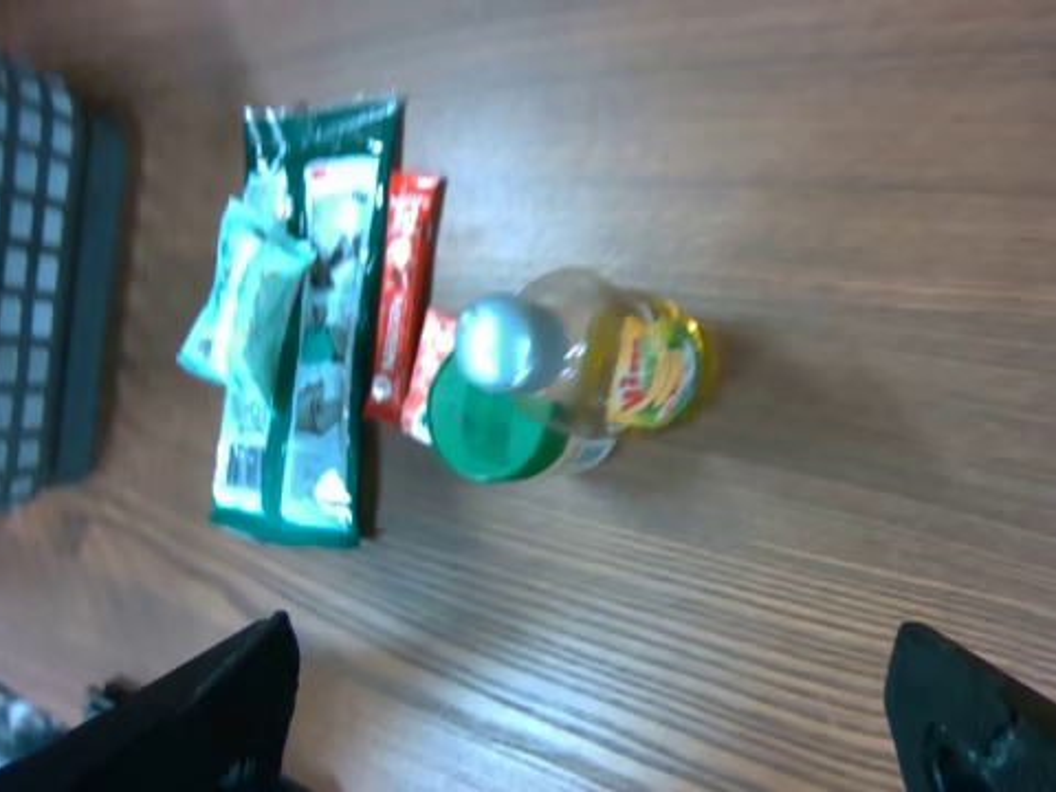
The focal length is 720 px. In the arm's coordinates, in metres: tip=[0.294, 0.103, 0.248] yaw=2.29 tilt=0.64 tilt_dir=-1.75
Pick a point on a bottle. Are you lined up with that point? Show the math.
Bottle: at (595, 353)
Where the gripper would land if lowered straight down: (832, 499)
Error right in the picture ≈ -0.064 m
Error up in the picture ≈ 0.057 m
Picture right, in the arm's axes = (cos(yaw), sin(yaw)) = (cos(2.29), sin(2.29)) = (-0.659, 0.752)
Picture up, in the arm's axes = (-sin(yaw), cos(yaw)) = (-0.752, -0.659)
Move = error right · picture right + error up · picture up = -0.064 · (-0.659, 0.752) + 0.057 · (-0.752, -0.659) = (-0.001, -0.086) m
Goal = tip + move = (0.294, 0.103) + (-0.001, -0.086) = (0.293, 0.017) m
Distance to move = √((-0.001)² + (-0.086)²) = 0.086 m
Lined up (within 0.02 m)? 0.086 ≥ 0.02, so no
